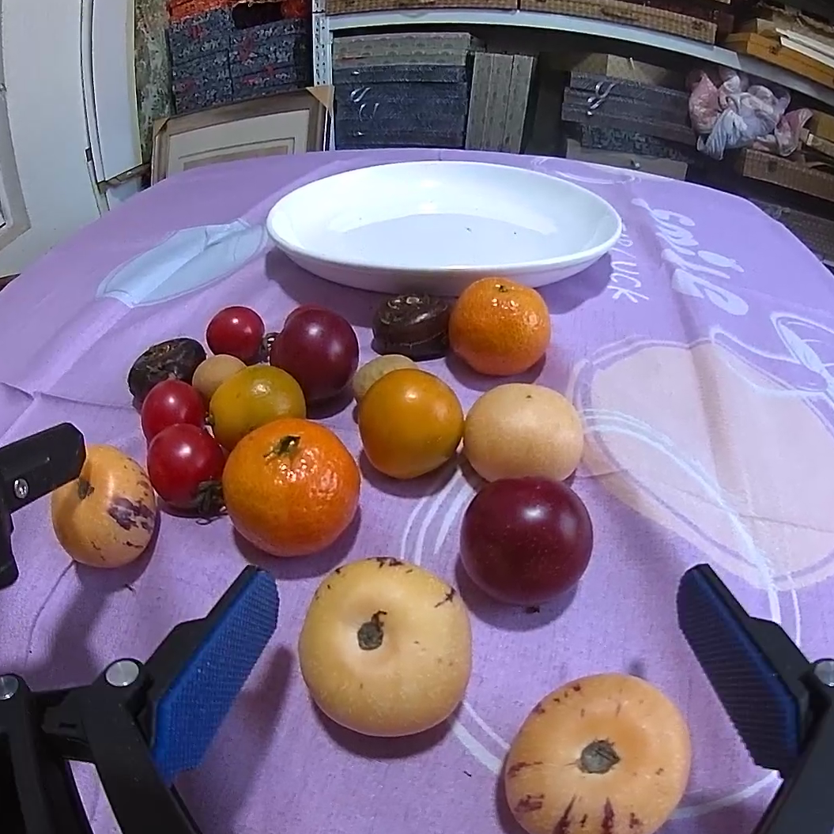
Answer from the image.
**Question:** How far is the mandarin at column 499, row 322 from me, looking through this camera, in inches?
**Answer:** Around 8.1 inches

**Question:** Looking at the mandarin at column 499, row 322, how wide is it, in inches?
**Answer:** Around 1.8 inches

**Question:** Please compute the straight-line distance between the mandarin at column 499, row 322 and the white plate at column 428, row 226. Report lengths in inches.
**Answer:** Around 7.7 inches

